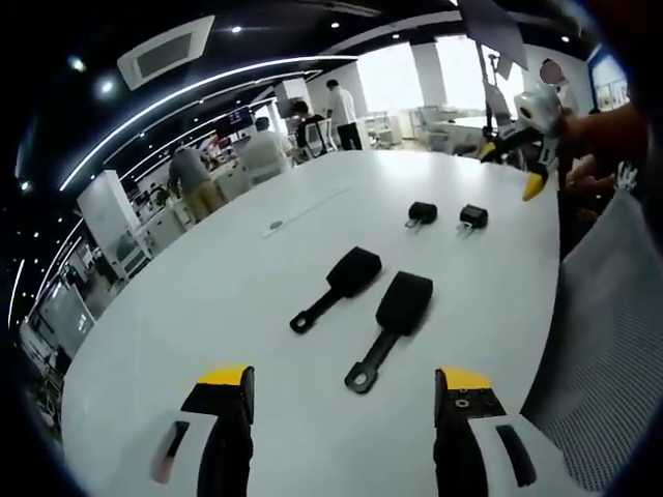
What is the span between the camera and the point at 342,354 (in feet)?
0.811

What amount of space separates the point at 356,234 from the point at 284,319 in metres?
0.217

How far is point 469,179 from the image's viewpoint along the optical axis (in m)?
0.525

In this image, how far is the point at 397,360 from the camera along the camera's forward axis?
0.224m

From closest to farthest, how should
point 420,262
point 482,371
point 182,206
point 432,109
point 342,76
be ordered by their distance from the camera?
point 482,371 → point 420,262 → point 182,206 → point 432,109 → point 342,76

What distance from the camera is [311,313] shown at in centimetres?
29.9

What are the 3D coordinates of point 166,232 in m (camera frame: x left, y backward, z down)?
(2.331, -2.214, -0.420)

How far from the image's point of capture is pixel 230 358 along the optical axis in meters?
0.272

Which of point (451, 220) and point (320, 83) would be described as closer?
point (451, 220)

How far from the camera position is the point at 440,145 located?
230.1cm

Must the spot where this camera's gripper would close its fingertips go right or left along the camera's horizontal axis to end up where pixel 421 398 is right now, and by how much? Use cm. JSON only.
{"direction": "right", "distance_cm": 7.7}

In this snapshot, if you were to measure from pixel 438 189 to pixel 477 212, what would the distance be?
0.180m

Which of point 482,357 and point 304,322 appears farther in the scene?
point 304,322

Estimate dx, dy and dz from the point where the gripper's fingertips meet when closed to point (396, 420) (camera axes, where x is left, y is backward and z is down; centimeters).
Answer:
(-5.0, -5.7, 9.6)

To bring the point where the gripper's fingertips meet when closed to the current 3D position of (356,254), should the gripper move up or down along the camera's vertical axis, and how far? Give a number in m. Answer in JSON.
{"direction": "up", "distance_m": 0.073}

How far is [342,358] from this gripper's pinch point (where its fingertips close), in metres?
0.138

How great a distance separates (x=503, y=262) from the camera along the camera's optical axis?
0.280m

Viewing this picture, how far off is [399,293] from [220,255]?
1.580ft

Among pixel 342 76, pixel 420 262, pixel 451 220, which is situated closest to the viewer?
pixel 420 262

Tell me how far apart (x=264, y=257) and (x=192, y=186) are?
2421 millimetres

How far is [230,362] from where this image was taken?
267mm

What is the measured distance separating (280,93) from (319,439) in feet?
20.086

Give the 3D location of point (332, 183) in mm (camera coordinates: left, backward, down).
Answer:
(34, -709, -271)

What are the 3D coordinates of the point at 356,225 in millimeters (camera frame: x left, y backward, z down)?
(-31, -457, -82)

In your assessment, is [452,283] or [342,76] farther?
[342,76]

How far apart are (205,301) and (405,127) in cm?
466.0

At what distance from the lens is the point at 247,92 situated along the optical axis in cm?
413.9
